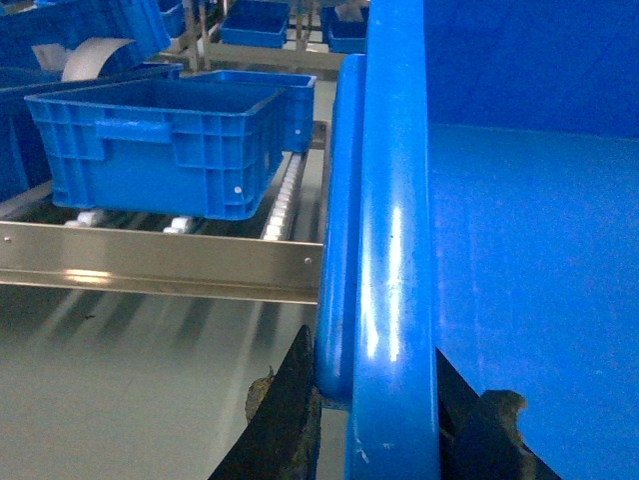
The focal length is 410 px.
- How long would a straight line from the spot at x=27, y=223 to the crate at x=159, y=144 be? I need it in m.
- 0.211 m
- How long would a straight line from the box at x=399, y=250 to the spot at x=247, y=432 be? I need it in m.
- 0.044 m
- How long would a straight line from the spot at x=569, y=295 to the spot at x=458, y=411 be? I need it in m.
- 0.226 m
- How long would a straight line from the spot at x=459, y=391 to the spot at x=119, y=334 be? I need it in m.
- 0.961 m
